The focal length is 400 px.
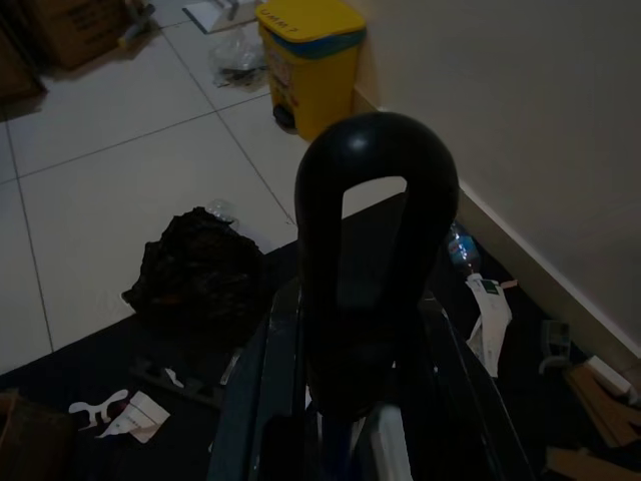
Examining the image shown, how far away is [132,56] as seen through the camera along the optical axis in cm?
121.2

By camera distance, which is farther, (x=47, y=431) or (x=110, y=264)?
(x=110, y=264)

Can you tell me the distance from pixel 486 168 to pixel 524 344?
0.327 metres

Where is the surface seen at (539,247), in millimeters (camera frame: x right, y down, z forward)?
(395, 9, 720)

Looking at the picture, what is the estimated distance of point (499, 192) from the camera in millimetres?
752

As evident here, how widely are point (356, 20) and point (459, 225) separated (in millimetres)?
496

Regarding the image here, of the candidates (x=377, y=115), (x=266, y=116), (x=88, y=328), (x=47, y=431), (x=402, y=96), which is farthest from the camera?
(x=266, y=116)

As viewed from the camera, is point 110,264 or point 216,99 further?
point 216,99

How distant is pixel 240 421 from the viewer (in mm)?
65

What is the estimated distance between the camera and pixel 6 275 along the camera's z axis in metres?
0.796

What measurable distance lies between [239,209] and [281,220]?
9.9cm

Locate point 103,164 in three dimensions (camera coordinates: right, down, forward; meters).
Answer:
(-0.526, -0.185, 0.952)

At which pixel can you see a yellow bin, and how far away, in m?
(307,59), 0.843 m

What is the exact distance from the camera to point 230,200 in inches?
35.39

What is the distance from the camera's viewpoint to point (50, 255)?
2.694 feet

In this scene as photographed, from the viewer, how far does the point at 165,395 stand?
0.648 metres

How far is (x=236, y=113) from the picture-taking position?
1067 mm

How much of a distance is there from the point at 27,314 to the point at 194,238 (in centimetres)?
36.2
